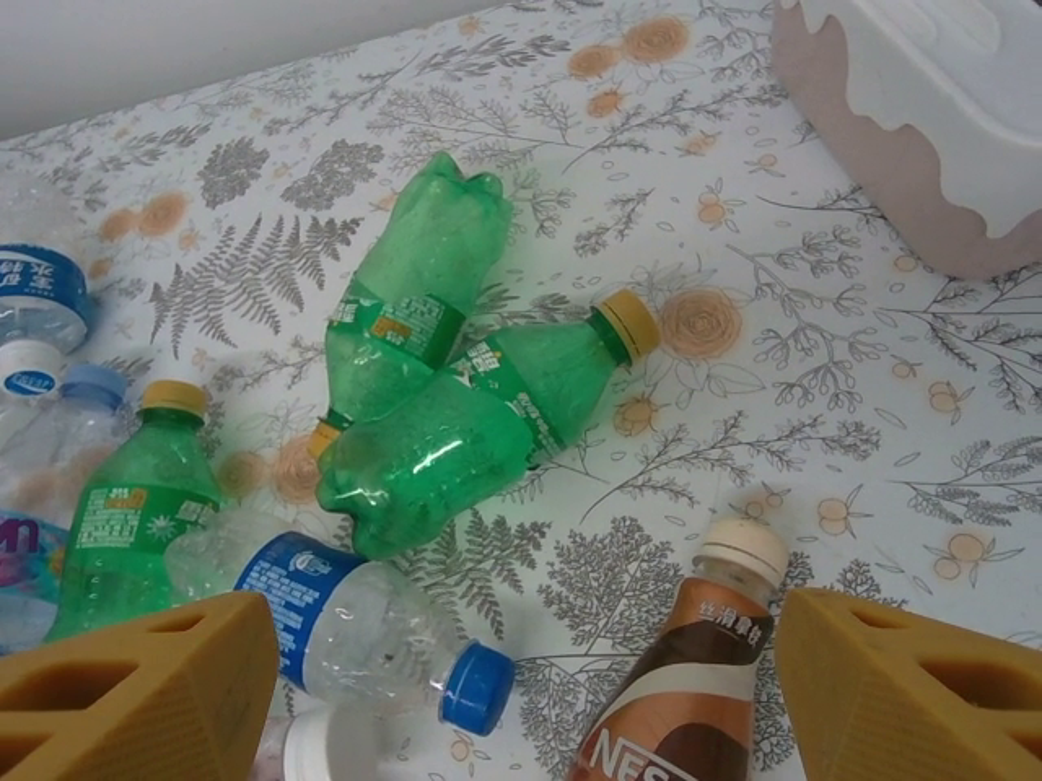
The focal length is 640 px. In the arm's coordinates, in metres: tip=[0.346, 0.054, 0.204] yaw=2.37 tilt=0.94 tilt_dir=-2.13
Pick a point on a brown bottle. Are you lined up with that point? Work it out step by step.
Brown bottle: at (694, 684)
Going straight down, the gripper lands at: (647, 666)
Offset right in the picture ≈ 0.015 m
Offset up in the picture ≈ -0.007 m
Picture right, in the arm's axes = (cos(yaw), sin(yaw)) = (cos(2.37), sin(2.37)) = (-0.717, 0.697)
Picture up, in the arm's axes = (-sin(yaw), cos(yaw)) = (-0.697, -0.717)
Move = offset right × picture right + offset up × picture up = 0.015 × (-0.717, 0.697) + (-0.007) × (-0.697, -0.717) = (-0.006, 0.015) m
Target = tip + move = (0.346, 0.054) + (-0.006, 0.015) = (0.340, 0.069) m
Length of the move = √((-0.006)² + 0.015²) = 0.016 m
Lined up (within 0.02 m)? 0.016 < 0.02, so yes
